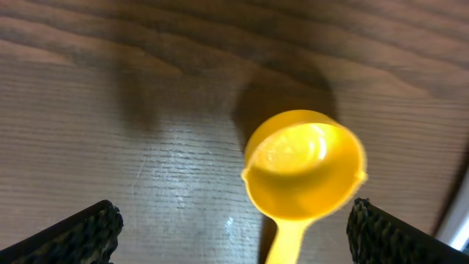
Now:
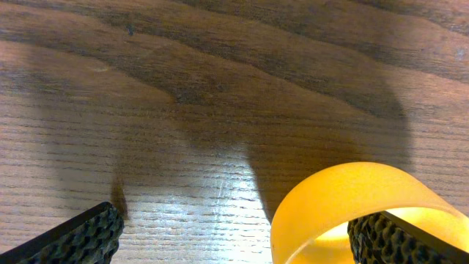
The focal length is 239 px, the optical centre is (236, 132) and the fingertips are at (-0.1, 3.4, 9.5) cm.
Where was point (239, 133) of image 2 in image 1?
[224, 96]
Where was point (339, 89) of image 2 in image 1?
[286, 68]
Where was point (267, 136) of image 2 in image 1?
[241, 98]
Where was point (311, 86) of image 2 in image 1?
[269, 66]
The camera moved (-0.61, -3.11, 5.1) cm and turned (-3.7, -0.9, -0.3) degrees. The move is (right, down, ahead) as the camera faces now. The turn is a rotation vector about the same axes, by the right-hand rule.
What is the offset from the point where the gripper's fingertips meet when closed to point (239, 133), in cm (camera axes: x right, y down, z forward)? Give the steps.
In image 1: (224, 96)
Lens distortion: small
Corrected for the turn = (224, 96) rotated by (3.7, 0.9, 0.3) degrees = (228, 80)
Shift in y = 80 - 133 = -53 px
Pixels from centre = 80 - 132 = -52 px
Depth = (focal length * move down - pixels from centre * move ahead) / shift = (239 * (-3.11) - (-52) * 5.1) / (-53) = (-743.29 - (-265.2)) / (-53) = -478.09 / (-53) = 9.0 cm
Right of the camera = (x - centre x) * depth / focal length = (239 - 236) * 9.0 / 239 = 0.1 cm
Down from the camera = (y - centre y) * depth / focal length = (133 - 132) * 9.0 / 239 = 0.0 cm
Offset = (right, down, depth) - fingertips = (0.1, 0.0, 9.0) - (-0.1, 3.4, 9.5) = (0.2, -3.4, -0.5) cm
Between the fingers? no
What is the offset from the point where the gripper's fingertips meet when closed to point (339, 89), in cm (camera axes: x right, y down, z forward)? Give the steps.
In image 1: (286, 68)
Lens distortion: small
Corrected for the turn = (286, 68) rotated by (3.7, 0.9, 0.3) degrees = (291, 51)
Shift in x = 291 - 339 = -48 px
Pixels from centre = 291 - 236 = 55 px
Depth = (focal length * move right - pixels from centre * move ahead) / shift = (239 * (-0.61) - 55 * 5.1) / (-48) = (-145.79 - 280.5) / (-48) = -426.29 / (-48) = 8.9 cm
Right of the camera = (x - centre x) * depth / focal length = (339 - 236) * 8.9 / 239 = 3.8 cm
Down from the camera = (y - centre y) * depth / focal length = (89 - 132) * 8.9 / 239 = -1.6 cm
Offset = (right, down, depth) - fingertips = (3.8, -1.6, 8.9) - (-0.1, 3.4, 9.5) = (3.9, -5.0, -0.6) cm
Between the fingers? no
